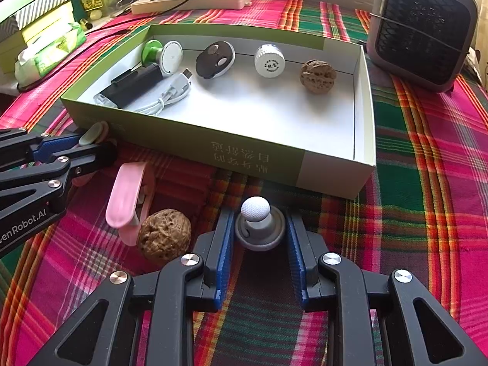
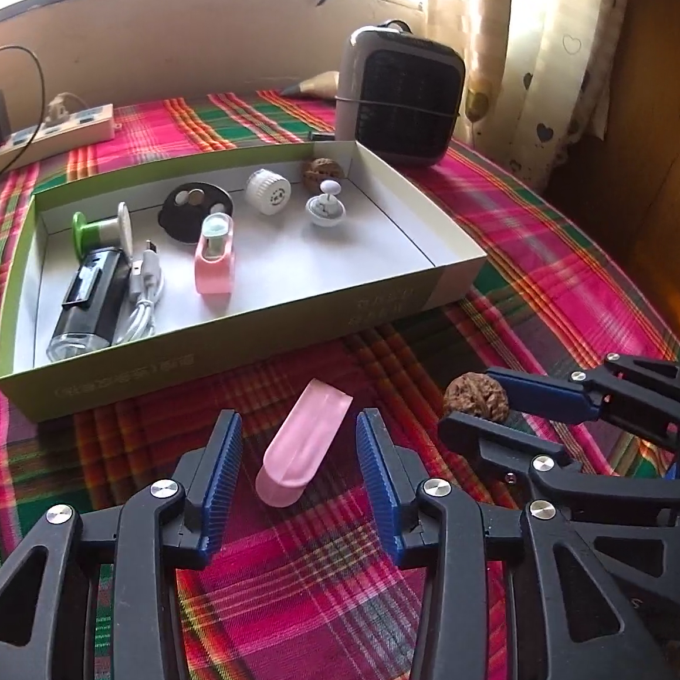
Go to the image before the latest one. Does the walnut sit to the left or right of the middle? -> left
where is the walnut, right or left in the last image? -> right
